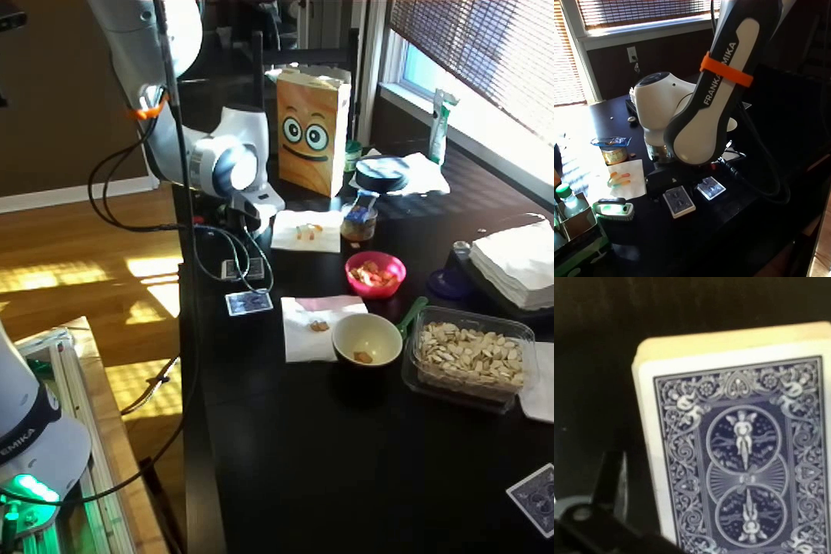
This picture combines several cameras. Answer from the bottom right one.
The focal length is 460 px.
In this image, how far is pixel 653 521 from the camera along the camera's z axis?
17.5 cm

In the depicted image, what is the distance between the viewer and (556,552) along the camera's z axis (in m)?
0.109

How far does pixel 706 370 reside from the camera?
0.147m

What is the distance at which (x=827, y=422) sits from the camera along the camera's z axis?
15.3 centimetres

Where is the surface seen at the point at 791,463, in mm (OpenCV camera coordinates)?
(33, 16, 158)

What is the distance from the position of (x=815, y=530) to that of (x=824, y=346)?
6.6cm

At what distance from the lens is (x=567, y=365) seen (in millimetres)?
157

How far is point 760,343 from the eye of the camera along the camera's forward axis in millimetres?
148

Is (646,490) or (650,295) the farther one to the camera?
(646,490)

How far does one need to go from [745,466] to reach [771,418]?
0.019 meters

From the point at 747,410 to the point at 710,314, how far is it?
1.34 inches

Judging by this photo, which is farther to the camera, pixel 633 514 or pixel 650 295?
pixel 633 514

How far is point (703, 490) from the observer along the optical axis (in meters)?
0.162

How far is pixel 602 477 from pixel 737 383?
5.2 centimetres

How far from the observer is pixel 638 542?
0.311 feet

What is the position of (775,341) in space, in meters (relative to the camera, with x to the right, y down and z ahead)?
(0.026, -0.024, 0.148)

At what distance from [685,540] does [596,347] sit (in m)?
0.076

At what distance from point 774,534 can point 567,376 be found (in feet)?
0.303

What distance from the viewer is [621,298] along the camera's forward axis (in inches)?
5.95

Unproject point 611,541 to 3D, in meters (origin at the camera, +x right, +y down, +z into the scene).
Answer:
(-0.018, 0.027, 0.099)

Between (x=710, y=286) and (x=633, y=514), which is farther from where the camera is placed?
(x=633, y=514)
